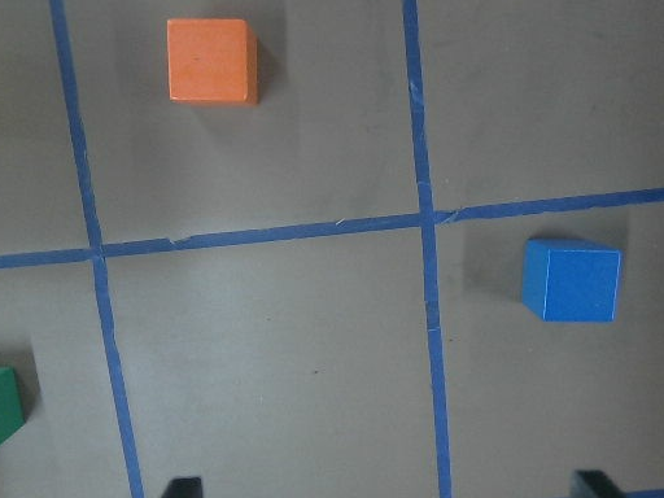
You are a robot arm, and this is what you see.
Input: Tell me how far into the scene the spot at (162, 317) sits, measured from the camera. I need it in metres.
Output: 0.457 m or so.
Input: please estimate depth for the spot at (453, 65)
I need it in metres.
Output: That's 0.425 m.
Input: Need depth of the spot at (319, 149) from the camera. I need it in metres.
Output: Looks like 0.435 m.
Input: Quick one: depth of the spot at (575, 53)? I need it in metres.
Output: Somewhere near 0.422 m.
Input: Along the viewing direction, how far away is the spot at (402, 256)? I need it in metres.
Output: It's about 0.446 m away.
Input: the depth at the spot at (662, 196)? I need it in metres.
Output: About 0.435 m.
